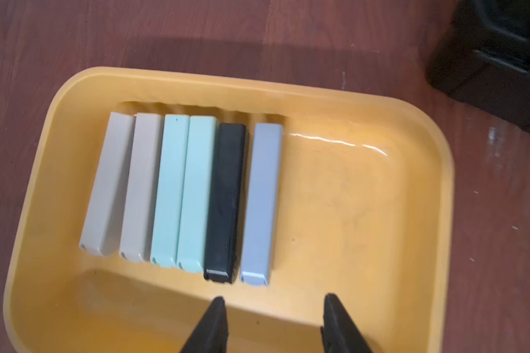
If the photo were cut vertically halfway between the boxed teal bar at pixel (177, 122) and the grey bar at pixel (268, 133), would the grey bar at pixel (268, 133) be on the right or left piece?
[a] right [b] left
Answer: a
Suppose the robot spins its wrist half a turn around the camera's viewing axis. Would the boxed teal bar at pixel (177, 122) then appear right or left of the grey bar at pixel (268, 133)?
[a] left [b] right
Answer: b
